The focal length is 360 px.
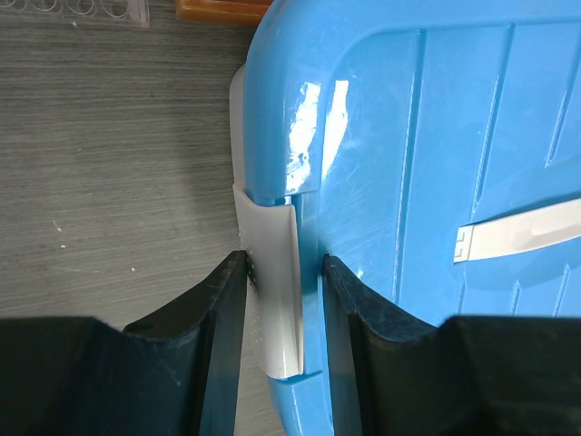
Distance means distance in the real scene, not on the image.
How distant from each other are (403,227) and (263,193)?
2.73 inches

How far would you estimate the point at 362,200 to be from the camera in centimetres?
14.3

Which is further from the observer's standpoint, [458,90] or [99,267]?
[99,267]

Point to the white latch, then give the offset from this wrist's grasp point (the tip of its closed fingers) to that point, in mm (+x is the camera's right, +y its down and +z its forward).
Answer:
(270, 272), offset (-5, 3, -15)

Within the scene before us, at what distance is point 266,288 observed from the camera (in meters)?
0.138

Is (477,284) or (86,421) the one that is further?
(477,284)

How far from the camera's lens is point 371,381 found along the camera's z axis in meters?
0.063

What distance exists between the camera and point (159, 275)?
1.032ft

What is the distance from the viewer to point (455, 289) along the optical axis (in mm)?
184

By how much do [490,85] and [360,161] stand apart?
6.5 centimetres

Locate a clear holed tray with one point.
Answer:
[82, 9]

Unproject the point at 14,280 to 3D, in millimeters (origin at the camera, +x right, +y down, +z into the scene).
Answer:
(-216, 47, 274)

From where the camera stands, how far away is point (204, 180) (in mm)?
298

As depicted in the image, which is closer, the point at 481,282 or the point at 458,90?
the point at 458,90

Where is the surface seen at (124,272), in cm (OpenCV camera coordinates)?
(-14.2, 4.5, 30.2)

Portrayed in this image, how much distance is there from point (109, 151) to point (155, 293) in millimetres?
131

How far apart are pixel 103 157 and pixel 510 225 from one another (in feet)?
0.892

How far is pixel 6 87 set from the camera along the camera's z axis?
0.230 meters

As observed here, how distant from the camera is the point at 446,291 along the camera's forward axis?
0.598 feet
